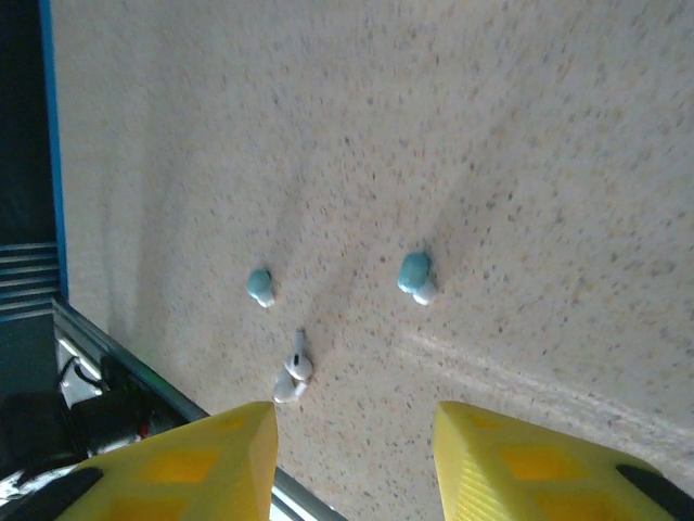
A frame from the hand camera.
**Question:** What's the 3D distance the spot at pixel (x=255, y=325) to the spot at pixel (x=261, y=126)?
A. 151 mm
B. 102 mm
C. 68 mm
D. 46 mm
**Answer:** A

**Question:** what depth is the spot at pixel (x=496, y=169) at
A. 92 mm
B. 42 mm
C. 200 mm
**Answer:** C

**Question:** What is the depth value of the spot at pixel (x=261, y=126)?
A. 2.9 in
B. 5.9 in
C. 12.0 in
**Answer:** C

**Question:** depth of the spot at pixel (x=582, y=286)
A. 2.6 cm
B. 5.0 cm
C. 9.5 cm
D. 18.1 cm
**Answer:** D

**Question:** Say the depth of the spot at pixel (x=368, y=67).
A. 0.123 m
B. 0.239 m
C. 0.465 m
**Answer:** B

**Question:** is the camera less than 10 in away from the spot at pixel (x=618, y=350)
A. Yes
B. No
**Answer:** A

